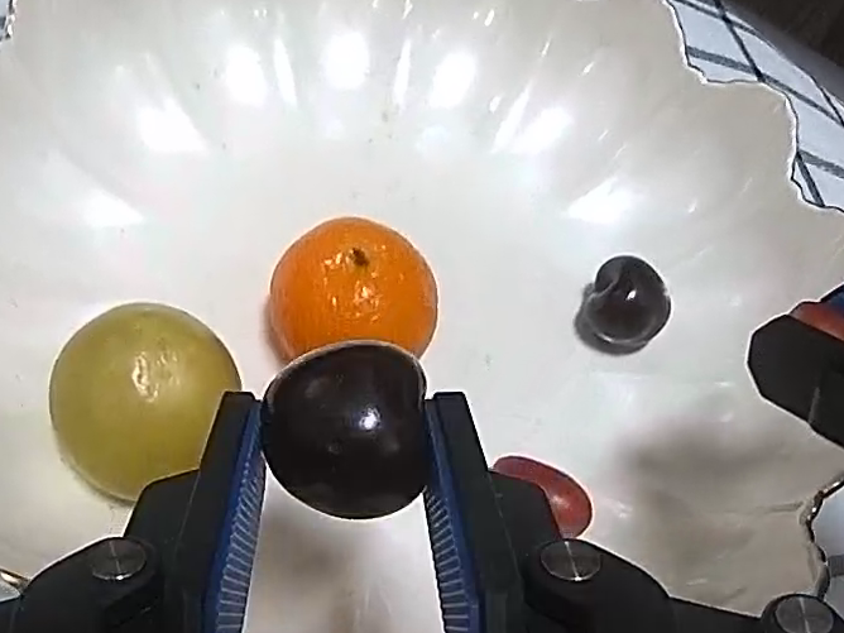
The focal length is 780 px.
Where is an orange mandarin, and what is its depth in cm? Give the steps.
Position in the image: (353, 288)
Endpoints: (268, 292), (437, 285)
Size in the image = √((437 − 268)² + (292 − 285)²) = 169 px
Physical size ≈ 4.6 cm
Distance = focal length × physical size ÷ size in the image = 780 × 4.6 ÷ 169 = 21.2 cm
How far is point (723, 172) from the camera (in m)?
0.247
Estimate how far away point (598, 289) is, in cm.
23.2
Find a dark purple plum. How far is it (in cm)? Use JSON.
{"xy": [349, 434], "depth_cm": 10.8}
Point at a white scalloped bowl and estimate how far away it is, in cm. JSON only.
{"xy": [353, 105], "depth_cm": 29.2}
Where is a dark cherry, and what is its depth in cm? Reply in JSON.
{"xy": [624, 301], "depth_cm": 22.6}
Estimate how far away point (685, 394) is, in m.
0.221
